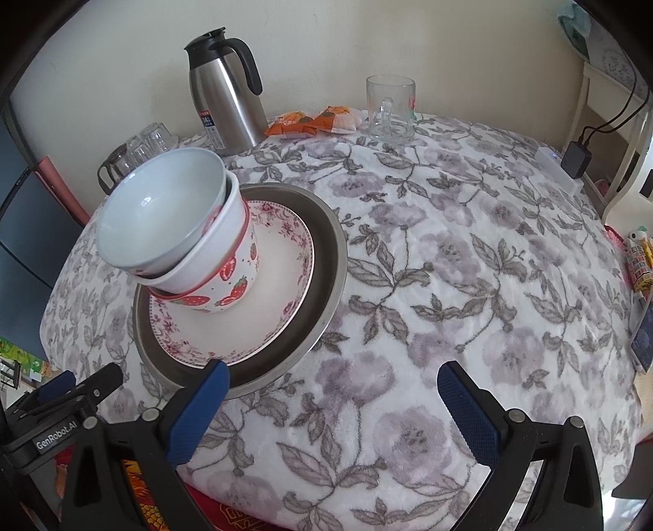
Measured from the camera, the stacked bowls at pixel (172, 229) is 15.2 centimeters away.
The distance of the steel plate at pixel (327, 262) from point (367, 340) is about 8.1 centimeters.
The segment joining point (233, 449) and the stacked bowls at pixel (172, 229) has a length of 20.0 centimeters.
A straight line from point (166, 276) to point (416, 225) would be 26.2 centimeters long.
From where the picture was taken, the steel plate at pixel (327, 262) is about 20.7 centimeters away.
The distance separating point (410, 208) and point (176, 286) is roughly 27.3 centimeters.
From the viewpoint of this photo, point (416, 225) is 28.1 centimeters away.
